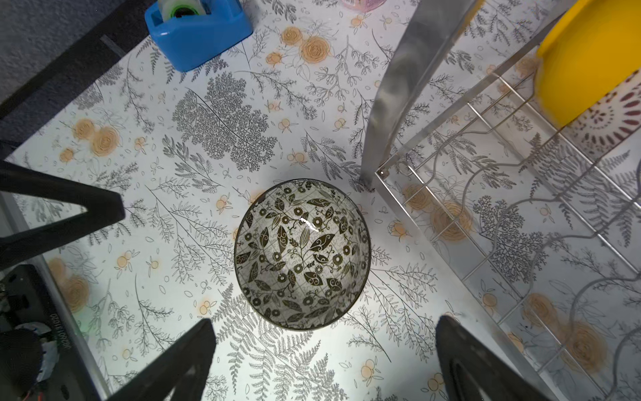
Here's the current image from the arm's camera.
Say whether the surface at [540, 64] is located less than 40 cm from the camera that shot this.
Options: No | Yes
Yes
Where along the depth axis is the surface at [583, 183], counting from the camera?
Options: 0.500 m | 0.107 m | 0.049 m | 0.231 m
0.231 m
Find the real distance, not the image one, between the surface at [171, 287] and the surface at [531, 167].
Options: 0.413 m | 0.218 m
0.413 m
